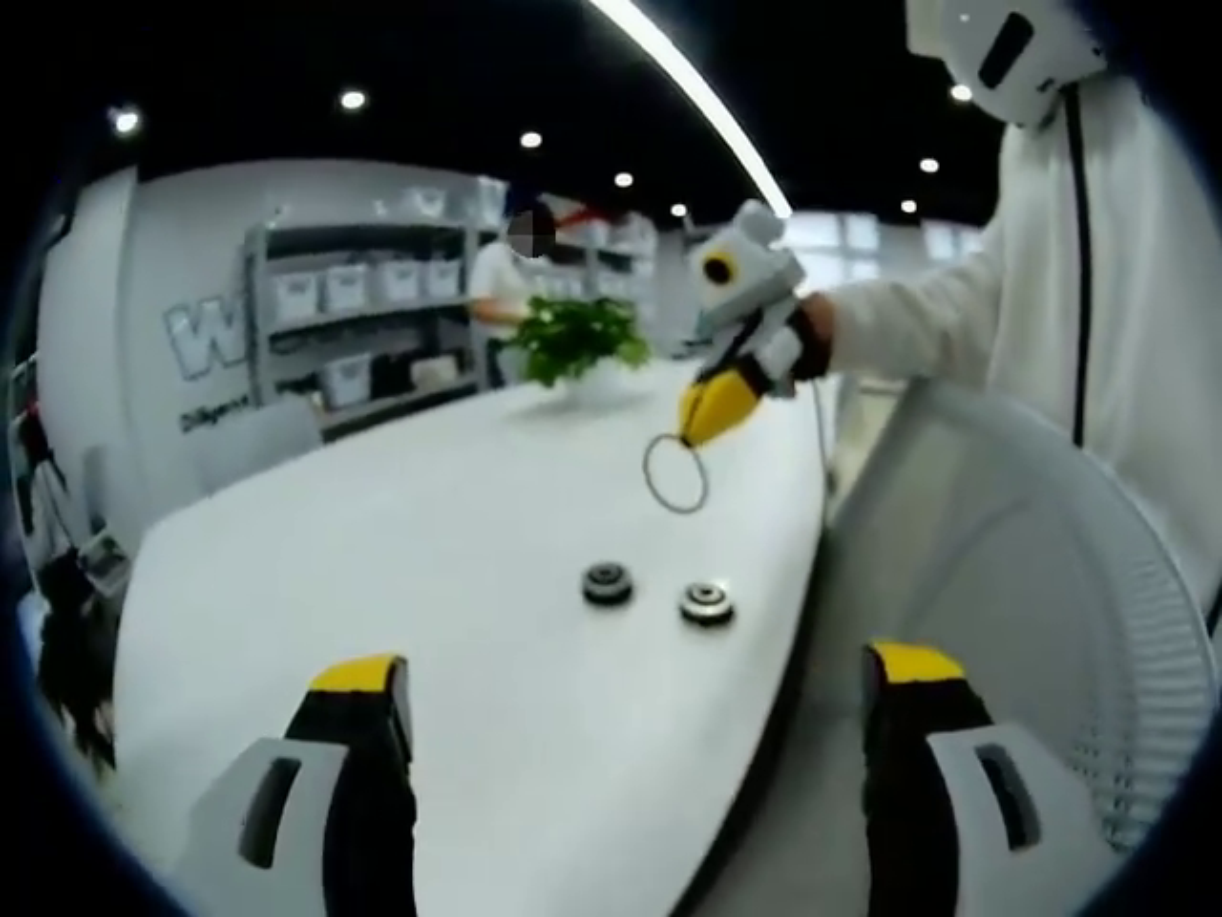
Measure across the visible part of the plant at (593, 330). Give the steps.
True size ≈ 29.5 cm
Opposite edges: (519, 347), (635, 321)
Apparent size = √((635 − 519)² + (347 − 321)²) = 119 px
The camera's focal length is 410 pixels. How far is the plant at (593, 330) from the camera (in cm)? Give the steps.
Depth = focal length × true size / apparent size = 410 × 29.5 / 119 = 101.6 cm
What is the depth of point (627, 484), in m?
0.553
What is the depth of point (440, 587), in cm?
34.3
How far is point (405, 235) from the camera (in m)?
2.009
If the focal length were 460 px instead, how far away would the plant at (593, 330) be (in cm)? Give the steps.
Depth = focal length × true size / apparent size = 460 × 29.5 / 119 = 114.0 cm
